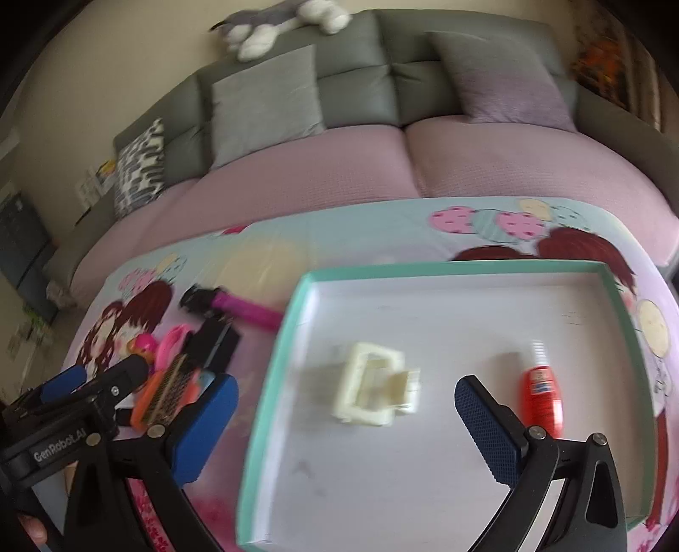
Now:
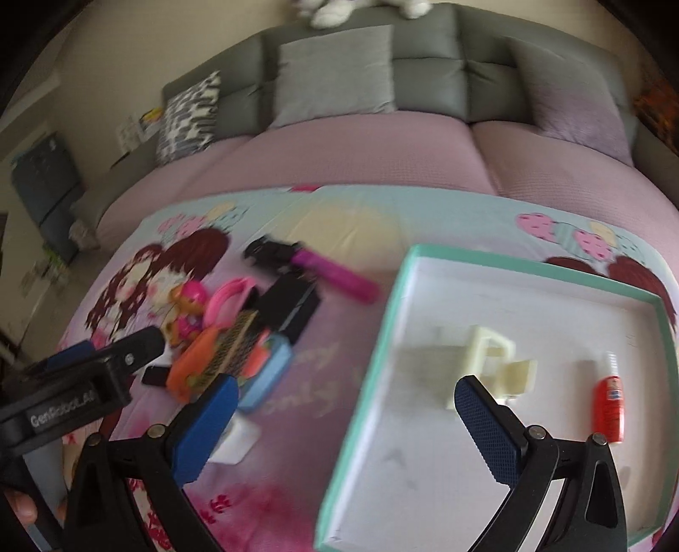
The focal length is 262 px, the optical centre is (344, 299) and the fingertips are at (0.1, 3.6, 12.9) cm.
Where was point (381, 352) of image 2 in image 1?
[274, 377]
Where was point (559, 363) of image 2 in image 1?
[471, 361]
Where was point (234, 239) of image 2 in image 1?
[176, 289]
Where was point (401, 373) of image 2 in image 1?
[302, 392]
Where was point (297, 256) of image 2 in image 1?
[216, 300]
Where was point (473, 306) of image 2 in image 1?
[371, 320]
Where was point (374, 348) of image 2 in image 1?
[265, 375]
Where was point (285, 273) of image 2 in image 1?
[210, 316]
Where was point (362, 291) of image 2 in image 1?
[273, 323]
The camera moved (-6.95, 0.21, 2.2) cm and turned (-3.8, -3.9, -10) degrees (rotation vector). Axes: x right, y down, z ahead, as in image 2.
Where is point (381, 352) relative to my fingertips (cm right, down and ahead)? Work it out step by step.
Match in image 1: (274, 377)
Lens distortion: small
Without the rotation = (274, 377) rotated by (3.8, 3.9, 10) degrees = (283, 346)
Disparity in x = 283 - 381 = -98 px
Pixels from centre = 283 - 344 = -61 px
Depth = (focal length * move right - pixels from centre * move ahead) / disparity = (262 * (-6.95) - (-61) * 2.2) / (-98) = (-1820.9 - (-134.2)) / (-98) = -1686.7 / (-98) = 17.2 cm
Right of the camera = (x - centre x) * depth / focal length = (381 - 344) * 17.2 / 262 = 2.4 cm
Down from the camera = (y - centre y) * depth / focal length = (352 - 299) * 17.2 / 262 = 3.5 cm
From the fingertips = (right, down, depth) - fingertips = (2.4, 3.5, 17.2) - (0.1, 3.6, 12.9) = (2.3, -0.1, 4.3) cm
Is that point where the fingertips would close? no
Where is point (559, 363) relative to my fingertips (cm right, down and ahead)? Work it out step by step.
Match in image 1: (471, 361)
Lens distortion: too large to triangulate
Depth: about 14.6 cm
Right of the camera: about 16.5 cm
Down from the camera: about 4.9 cm
From the fingertips = (right, down, depth) - fingertips = (16.5, 4.9, 14.6) - (0.1, 3.6, 12.9) = (16.4, 1.3, 1.7) cm
Is that point where the fingertips would close? no
